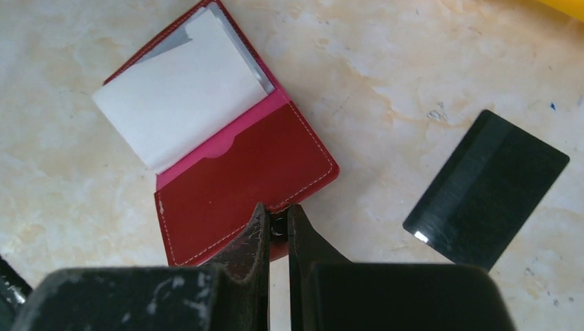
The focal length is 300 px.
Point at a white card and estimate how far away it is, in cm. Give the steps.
Location: (182, 107)
Edges: (124, 138), (237, 49)
Apparent size = sqrt((237 - 124)^2 + (138 - 49)^2) = 144 px
Real size: about 8.9 cm
Distance = focal length * real size / apparent size = 300 * 8.9 / 144 = 18.5 cm
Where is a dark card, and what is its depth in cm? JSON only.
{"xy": [485, 189], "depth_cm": 17.1}
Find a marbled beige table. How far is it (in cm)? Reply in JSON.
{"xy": [386, 83], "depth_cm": 18.3}
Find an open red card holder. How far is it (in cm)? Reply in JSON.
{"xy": [248, 179], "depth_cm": 16.4}
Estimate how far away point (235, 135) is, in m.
0.180
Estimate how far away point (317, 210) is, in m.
0.186
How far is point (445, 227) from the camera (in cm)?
17.3
